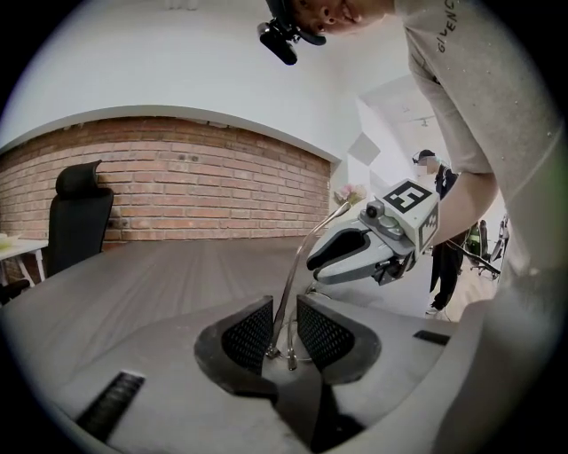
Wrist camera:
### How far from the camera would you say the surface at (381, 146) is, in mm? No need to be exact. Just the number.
1100

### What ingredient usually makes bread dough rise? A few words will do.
Yeast, usually

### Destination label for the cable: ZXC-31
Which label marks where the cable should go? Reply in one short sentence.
The cable should go to the spot labelled ZXC-31.

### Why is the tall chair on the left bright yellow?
The chair on the left is actually black, not yellow.

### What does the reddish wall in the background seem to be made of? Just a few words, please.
Bricks and mortar

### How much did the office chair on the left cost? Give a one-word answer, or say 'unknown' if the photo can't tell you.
Unknown

